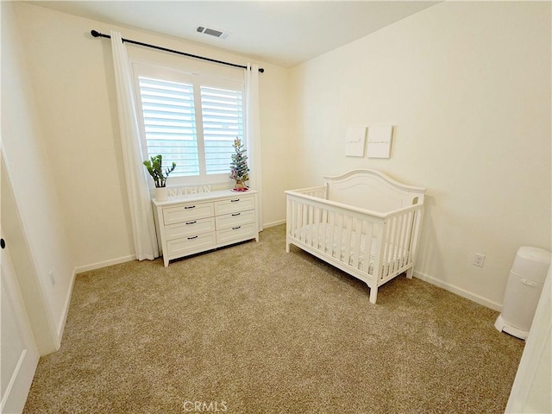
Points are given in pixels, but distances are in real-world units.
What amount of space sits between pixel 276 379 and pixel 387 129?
7.89 ft

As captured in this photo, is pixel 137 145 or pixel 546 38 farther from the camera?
pixel 137 145

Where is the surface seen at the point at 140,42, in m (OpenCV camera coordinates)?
(-1.42, -1.72, 2.41)

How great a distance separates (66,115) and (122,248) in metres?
1.47

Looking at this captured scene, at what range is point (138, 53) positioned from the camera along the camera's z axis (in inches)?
96.2

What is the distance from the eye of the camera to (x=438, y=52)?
1975 millimetres

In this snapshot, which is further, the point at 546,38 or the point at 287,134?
the point at 287,134

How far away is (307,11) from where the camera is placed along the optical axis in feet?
6.73

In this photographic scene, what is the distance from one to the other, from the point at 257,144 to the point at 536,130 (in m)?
2.72

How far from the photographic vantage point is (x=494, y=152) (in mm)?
1781

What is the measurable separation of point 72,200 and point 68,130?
2.25 ft

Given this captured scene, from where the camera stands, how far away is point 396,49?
2250 mm

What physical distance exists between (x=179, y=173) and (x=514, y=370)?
3.38 metres

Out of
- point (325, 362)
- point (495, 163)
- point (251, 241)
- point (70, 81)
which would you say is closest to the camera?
point (325, 362)

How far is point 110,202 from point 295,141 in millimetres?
2649

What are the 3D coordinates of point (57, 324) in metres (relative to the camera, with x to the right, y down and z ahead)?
(-1.54, 0.83, 1.62)

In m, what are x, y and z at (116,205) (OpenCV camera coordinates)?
(-1.79, -0.01, 2.58)

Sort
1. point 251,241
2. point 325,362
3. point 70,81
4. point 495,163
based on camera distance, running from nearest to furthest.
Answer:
point 325,362, point 495,163, point 70,81, point 251,241

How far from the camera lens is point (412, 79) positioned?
85.4 inches

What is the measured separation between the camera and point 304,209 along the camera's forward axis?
8.68 ft

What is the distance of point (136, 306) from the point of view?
77.3 inches

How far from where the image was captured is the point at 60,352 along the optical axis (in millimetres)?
1524

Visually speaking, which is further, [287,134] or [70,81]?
[287,134]
